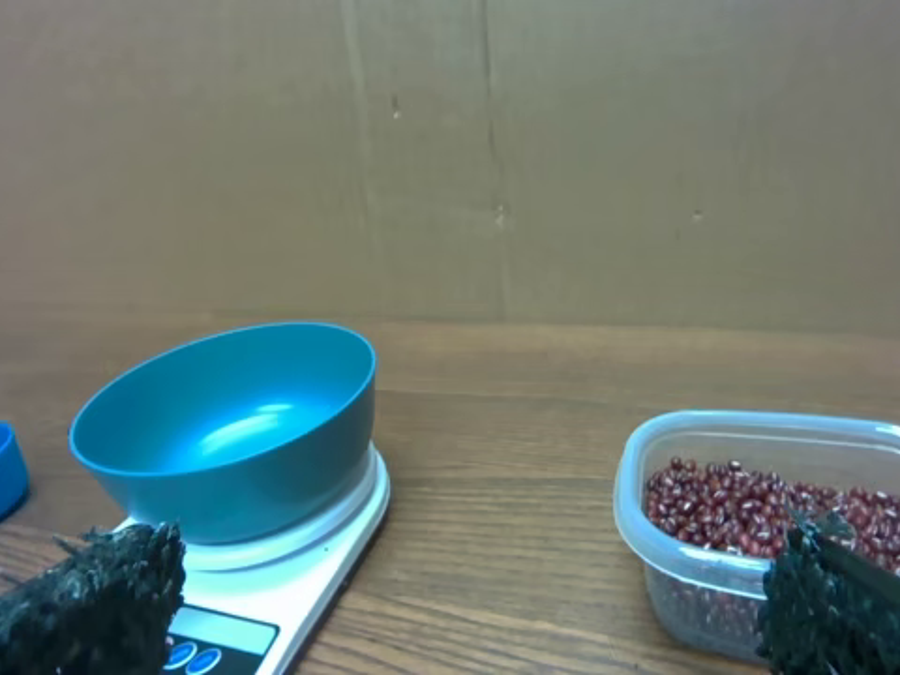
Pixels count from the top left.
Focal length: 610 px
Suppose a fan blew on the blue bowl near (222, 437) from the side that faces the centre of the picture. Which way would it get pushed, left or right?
Left.
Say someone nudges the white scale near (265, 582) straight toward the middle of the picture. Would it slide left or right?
Right.
